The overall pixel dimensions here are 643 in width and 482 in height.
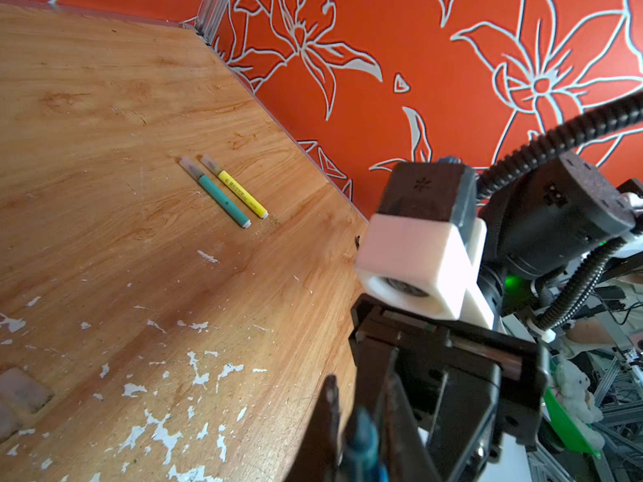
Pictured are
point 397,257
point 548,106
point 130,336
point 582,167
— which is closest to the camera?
point 397,257

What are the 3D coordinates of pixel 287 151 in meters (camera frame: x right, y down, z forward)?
(-0.074, -0.195, 0.647)

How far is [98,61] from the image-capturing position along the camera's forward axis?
1.509 ft

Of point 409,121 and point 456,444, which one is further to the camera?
point 409,121

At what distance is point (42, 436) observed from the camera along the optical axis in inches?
9.81

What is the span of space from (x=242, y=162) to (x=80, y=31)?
286 mm

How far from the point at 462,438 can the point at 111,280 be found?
0.35 metres

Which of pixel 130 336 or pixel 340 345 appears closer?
pixel 130 336

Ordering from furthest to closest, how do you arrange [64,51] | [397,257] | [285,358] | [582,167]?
[64,51] → [285,358] → [582,167] → [397,257]

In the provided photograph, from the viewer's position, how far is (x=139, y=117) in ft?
1.49

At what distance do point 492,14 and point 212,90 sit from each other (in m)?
0.57

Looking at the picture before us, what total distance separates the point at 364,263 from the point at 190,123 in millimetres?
518

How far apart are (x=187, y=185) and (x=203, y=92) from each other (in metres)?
0.24

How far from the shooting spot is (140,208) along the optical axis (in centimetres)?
38.3

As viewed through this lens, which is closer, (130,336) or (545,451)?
(130,336)

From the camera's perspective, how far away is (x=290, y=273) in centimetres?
47.3

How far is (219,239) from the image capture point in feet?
1.40

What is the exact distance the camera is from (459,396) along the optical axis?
4.45 inches

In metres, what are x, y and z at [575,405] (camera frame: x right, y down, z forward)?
(1.005, 0.611, 0.991)

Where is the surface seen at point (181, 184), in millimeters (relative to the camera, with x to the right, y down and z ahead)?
(-203, -79, 436)

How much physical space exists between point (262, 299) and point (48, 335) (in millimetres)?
208

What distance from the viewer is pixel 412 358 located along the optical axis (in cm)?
13.5

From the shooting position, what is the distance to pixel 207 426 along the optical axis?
30.8 cm
